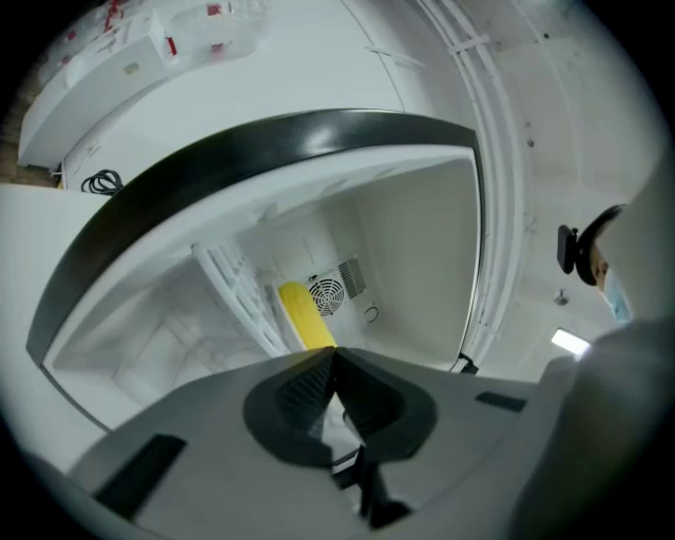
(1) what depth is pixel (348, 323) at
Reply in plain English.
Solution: Somewhere near 36.9cm.
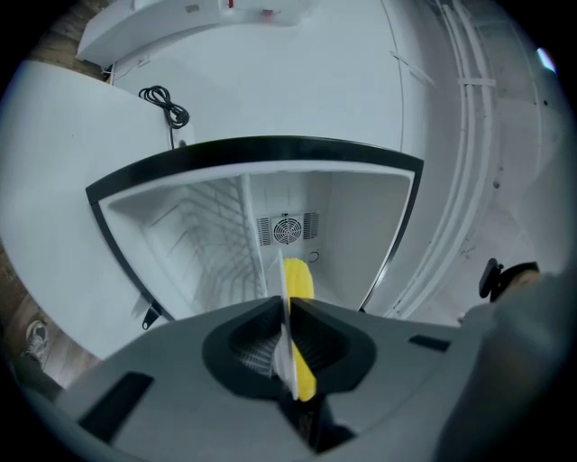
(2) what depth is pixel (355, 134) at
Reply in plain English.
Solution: Somewhere near 46.8cm.
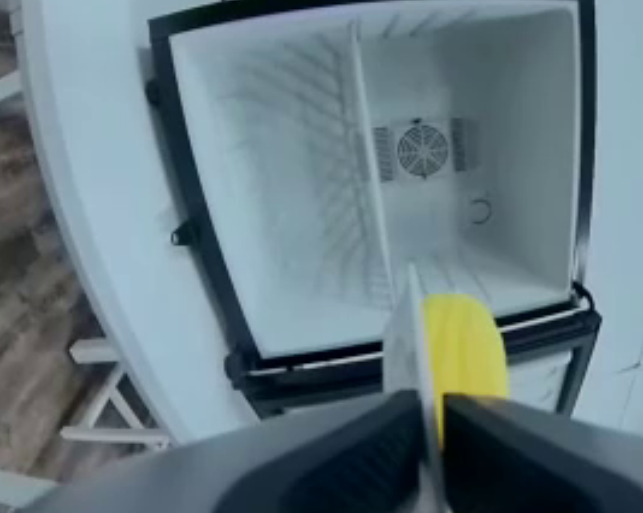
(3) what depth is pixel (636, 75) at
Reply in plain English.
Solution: Somewhere near 77.3cm.
